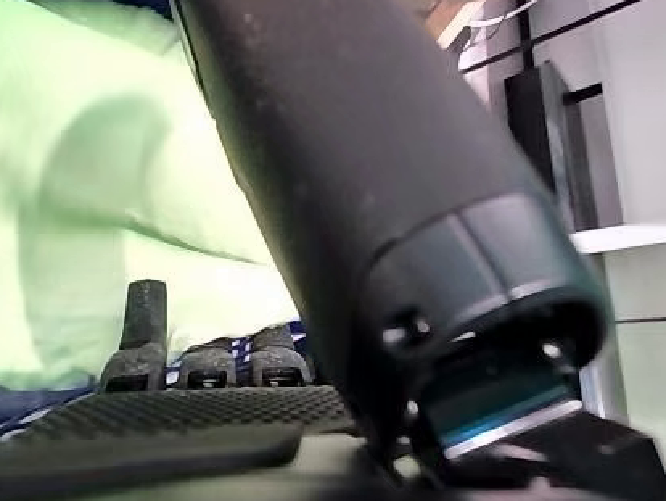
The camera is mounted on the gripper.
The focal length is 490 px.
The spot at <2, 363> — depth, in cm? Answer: Around 16.2 centimeters
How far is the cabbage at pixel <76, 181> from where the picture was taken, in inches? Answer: Around 6.2 inches
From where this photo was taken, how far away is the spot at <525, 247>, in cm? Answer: Around 5.4 centimeters
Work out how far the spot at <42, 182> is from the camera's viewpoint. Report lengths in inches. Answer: Around 6.0 inches
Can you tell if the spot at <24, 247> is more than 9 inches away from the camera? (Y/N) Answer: N
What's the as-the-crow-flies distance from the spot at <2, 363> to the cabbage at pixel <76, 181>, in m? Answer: Around 0.073 meters
